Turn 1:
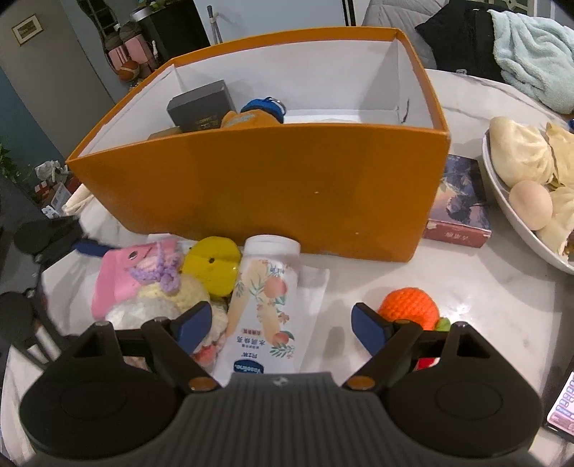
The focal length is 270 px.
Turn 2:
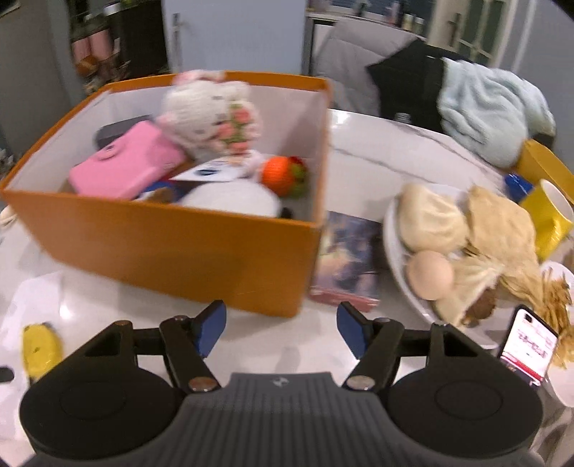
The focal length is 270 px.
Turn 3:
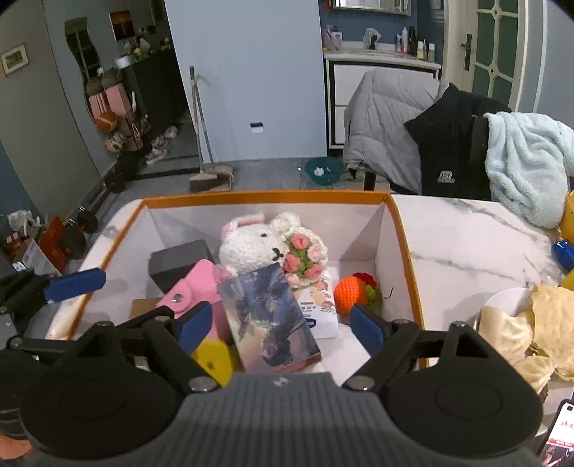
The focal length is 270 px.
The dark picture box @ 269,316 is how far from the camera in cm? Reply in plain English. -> The depth of the dark picture box @ 269,316 is 19.9 centimetres.
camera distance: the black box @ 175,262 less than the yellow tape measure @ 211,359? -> no
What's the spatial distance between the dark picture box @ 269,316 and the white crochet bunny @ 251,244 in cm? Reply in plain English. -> Measured in 3D, the distance from the dark picture box @ 269,316 to the white crochet bunny @ 251,244 is 6.3 centimetres.
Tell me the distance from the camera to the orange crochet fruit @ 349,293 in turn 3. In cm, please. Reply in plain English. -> The camera sees the orange crochet fruit @ 349,293 in turn 3 at a depth of 26.8 centimetres.
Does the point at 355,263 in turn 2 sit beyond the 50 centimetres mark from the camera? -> no
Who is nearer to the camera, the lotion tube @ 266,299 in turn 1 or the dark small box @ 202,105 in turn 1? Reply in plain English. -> Between the lotion tube @ 266,299 in turn 1 and the dark small box @ 202,105 in turn 1, the lens is nearest to the lotion tube.
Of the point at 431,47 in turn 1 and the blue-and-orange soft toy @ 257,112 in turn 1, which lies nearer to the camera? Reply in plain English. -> Looking at the point at 431,47 in turn 1 and the blue-and-orange soft toy @ 257,112 in turn 1, what sits nearer the lens is the blue-and-orange soft toy @ 257,112 in turn 1.
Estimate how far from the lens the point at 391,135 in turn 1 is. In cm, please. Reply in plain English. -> Along the camera's viewing axis, the point at 391,135 in turn 1 is 10.4 centimetres out.
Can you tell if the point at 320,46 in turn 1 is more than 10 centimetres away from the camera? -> yes
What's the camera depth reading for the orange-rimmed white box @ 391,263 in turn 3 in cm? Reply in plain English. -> The estimated depth of the orange-rimmed white box @ 391,263 in turn 3 from the camera is 25.0 centimetres.
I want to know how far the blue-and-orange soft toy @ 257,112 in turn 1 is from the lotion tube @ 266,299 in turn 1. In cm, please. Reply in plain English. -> distance from the blue-and-orange soft toy @ 257,112 in turn 1 to the lotion tube @ 266,299 in turn 1 is roughly 17.9 centimetres
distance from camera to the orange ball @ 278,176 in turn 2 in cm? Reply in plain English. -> The orange ball @ 278,176 in turn 2 lies at roughly 25.8 centimetres from the camera.
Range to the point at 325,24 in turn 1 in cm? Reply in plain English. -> The camera sees the point at 325,24 in turn 1 at a depth of 122.9 centimetres.
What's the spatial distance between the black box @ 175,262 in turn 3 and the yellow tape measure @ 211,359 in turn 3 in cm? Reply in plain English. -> distance from the black box @ 175,262 in turn 3 to the yellow tape measure @ 211,359 in turn 3 is roughly 11.8 centimetres
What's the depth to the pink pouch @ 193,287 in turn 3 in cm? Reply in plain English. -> The distance from the camera to the pink pouch @ 193,287 in turn 3 is 24.3 centimetres.
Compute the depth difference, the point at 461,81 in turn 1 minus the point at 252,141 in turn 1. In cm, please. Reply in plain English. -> The additional distance from the camera to the point at 461,81 in turn 1, beyond the point at 252,141 in turn 1, is 19.1 centimetres.
